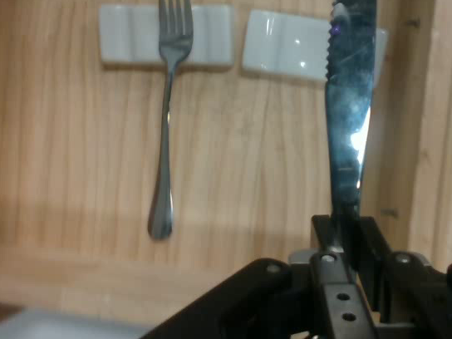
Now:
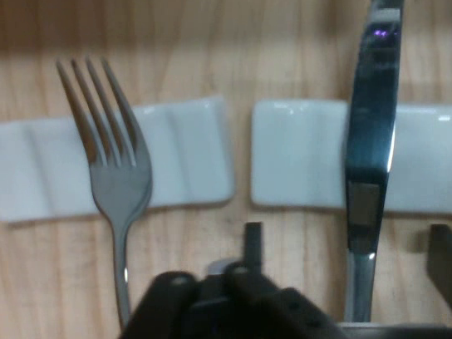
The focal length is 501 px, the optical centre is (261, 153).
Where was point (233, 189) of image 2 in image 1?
[232, 60]
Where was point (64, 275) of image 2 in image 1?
[130, 101]
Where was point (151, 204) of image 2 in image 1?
[188, 61]
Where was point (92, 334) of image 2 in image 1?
[140, 137]
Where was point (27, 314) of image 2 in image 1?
[104, 122]
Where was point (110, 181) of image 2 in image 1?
[167, 45]
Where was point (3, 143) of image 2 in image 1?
[113, 17]
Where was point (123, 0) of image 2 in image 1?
out of view
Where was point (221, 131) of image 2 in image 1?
[231, 26]
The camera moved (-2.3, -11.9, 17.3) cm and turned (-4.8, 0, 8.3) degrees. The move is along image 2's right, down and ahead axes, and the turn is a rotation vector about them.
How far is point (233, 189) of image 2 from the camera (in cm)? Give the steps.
Same point in image 1: (232, 60)
Lens distortion: small
With the camera's turn undone = (232, 60) rotated by (4.8, 0, -8.3) degrees = (215, 21)
Shift in y = 21 − 189 = -168 px
Pixels from centre = 21 − 153 = -132 px
Depth = (focal length × move down − pixels from centre × move ahead) / shift = (501 × (-11.9) − (-132) × 17.3) / (-168) = (-5961.9 − (-2283.6)) / (-168) = -3678.3 / (-168) = 21.9 cm
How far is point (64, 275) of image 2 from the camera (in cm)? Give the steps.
Same point in image 1: (130, 101)
Lens distortion: small
With the camera's turn undone = (130, 101) rotated by (4.8, 0, -8.3) degrees = (119, 78)
Shift in y = 78 − 275 = -197 px
Pixels from centre = 78 − 153 = -75 px
Depth = (focal length × move down − pixels from centre × move ahead) / shift = (501 × (-11.9) − (-75) × 17.3) / (-197) = (-5961.9 − (-1297.5)) / (-197) = -4664.4 / (-197) = 23.7 cm
